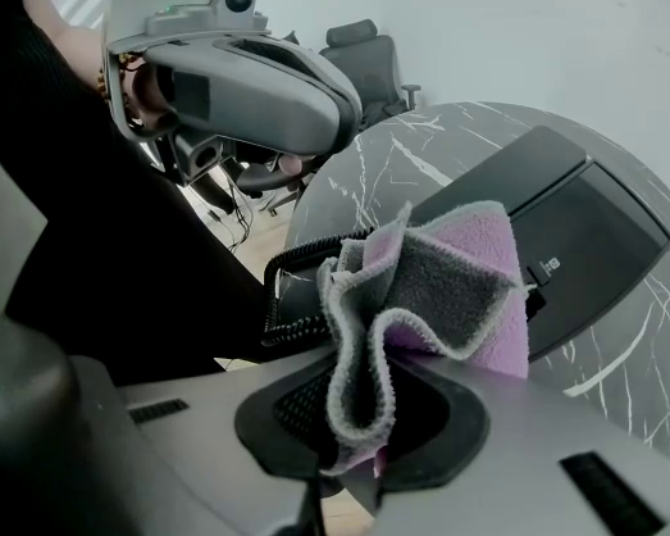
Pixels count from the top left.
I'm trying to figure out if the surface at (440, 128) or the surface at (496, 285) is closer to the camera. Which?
the surface at (496, 285)
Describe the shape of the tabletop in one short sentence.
The tabletop has a rounded, curved edge.
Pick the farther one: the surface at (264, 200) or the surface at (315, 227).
the surface at (264, 200)
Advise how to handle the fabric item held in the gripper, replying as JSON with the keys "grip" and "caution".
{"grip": "pinch the folded fabric gently but firmly", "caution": "keep loose edges from snagging on the gripper or nearby cable"}
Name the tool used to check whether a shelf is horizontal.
A spirit level.
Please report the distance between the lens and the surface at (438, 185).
20.8 cm
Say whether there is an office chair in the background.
Yes, there is.
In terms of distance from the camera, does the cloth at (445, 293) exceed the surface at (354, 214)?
no
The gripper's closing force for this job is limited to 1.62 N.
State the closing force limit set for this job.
The closing force limit is 1.62 N.
